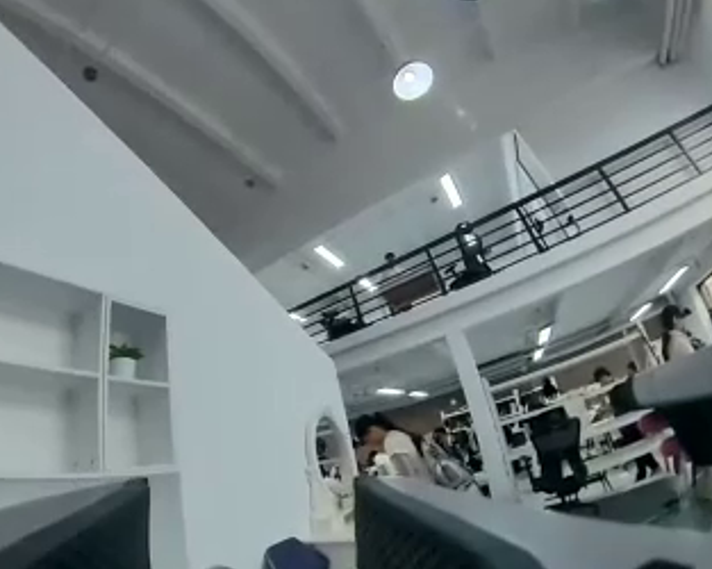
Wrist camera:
Which is nearer to us in this shot, the spot at pixel (287, 422) or the spot at pixel (442, 169)? Reply in plain English. -> The nearer one is the spot at pixel (287, 422).
Which is nearer to us in this shot, the spot at pixel (512, 454) or the spot at pixel (78, 117)? Reply in plain English. -> The nearer one is the spot at pixel (78, 117).
Which is nearer to us in this shot, the spot at pixel (69, 451) or the spot at pixel (328, 547)? Reply in plain English. -> The nearer one is the spot at pixel (69, 451).
Tell me the distance from the viewpoint to the spot at pixel (214, 33). Answer in metres. Roughly is fine. Reply in plain English. -> Around 3.9 m.
